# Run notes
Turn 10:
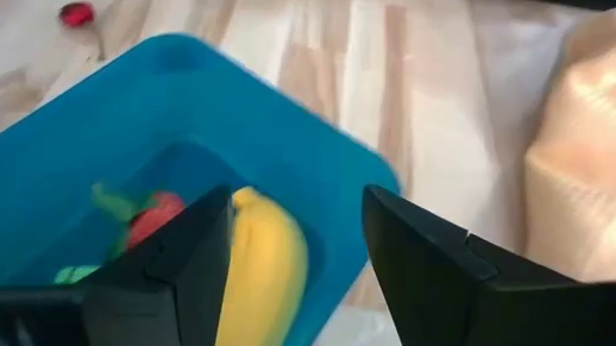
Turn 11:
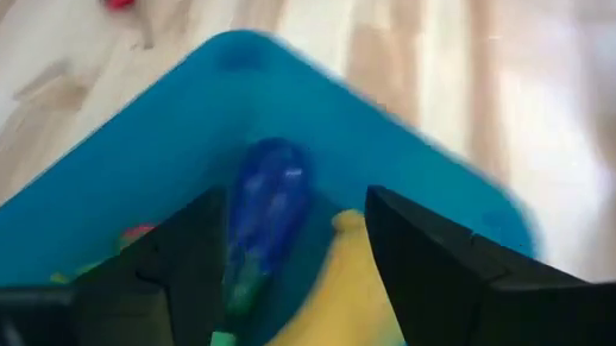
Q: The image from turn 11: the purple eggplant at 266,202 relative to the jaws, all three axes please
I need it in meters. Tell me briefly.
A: Roughly 0.012 meters left, 0.019 meters down and 0.031 meters forward.
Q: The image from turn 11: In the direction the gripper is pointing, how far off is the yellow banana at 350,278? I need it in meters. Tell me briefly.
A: That'd be 0.014 meters.
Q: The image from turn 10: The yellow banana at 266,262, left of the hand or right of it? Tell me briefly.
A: left
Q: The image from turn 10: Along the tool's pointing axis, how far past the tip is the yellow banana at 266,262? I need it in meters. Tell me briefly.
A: I'd say 0.030 meters.
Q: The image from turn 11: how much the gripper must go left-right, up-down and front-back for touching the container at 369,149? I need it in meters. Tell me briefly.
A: Should be 0.025 meters right, 0.002 meters up and 0.033 meters forward.
